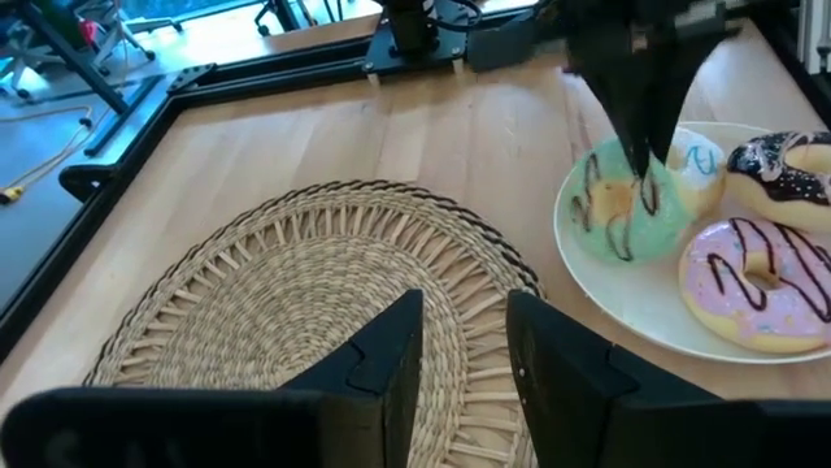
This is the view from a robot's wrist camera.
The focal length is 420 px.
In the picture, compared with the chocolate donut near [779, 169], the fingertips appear lower.
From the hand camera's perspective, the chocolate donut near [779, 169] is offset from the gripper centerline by 0.2 inches up.
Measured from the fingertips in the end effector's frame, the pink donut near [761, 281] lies 8.0 inches to the right, 2.3 inches down and 5.5 inches forward.
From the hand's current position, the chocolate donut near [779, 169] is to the right.
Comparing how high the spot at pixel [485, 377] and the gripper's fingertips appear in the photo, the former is lower.
